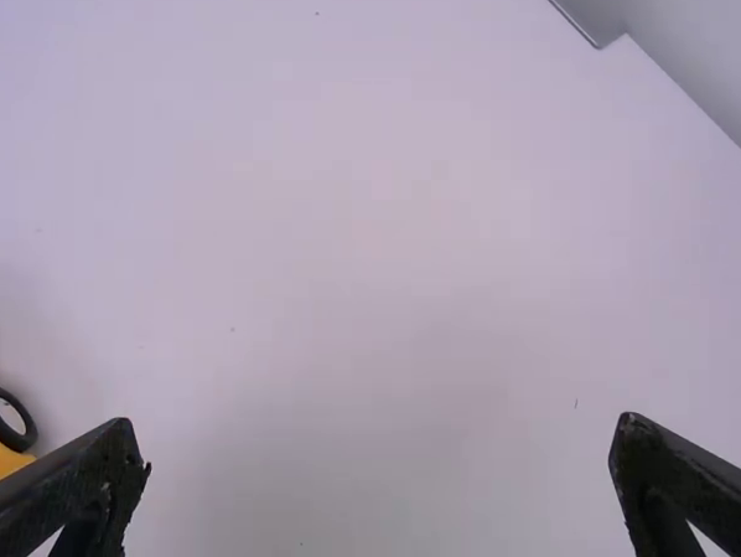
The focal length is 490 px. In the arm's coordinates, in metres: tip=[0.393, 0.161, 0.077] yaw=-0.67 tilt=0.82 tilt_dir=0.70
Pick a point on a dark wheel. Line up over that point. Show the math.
Dark wheel: at (4, 414)
Going straight down, the gripper lands at: (321, 442)
Error right in the image ≈ -0.112 m
Error up in the image ≈ 0.009 m
Image right, in the arm's axes = (cos(yaw), sin(yaw)) = (cos(-0.67), sin(-0.67)) = (0.784, -0.621)
Image up, in the arm's axes = (-sin(yaw), cos(yaw)) = (0.621, 0.784)
Move = error right × image right + error up × image up = -0.112 × (0.784, -0.621) + 0.009 × (0.621, 0.784) = (-0.082, 0.077) m
New position = tip + move = (0.393, 0.161) + (-0.082, 0.077) = (0.311, 0.238) m
Distance to move = √((-0.082)² + 0.077²) = 0.112 m
Lined up before moving (within 0.02 m)? 0.112 ≥ 0.02, so no
